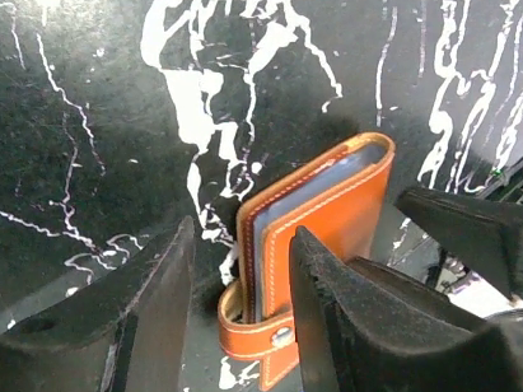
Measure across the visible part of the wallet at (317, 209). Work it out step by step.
Physical size ≈ 10.5 cm
Edges: (226, 351), (368, 132)
Size in pixels = √((368 − 226)² + (351 − 132)²) = 261 px
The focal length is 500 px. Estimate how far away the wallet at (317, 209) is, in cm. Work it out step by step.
Distance from the camera = focal length × physical size ÷ size in pixels = 500 × 10.5 ÷ 261 = 20.1 cm
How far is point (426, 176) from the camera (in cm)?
28.3
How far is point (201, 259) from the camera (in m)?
0.18
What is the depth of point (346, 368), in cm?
6.7
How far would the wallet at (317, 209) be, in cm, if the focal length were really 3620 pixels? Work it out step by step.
Distance from the camera = focal length × physical size ÷ size in pixels = 3620 × 10.5 ÷ 261 = 145.6 cm
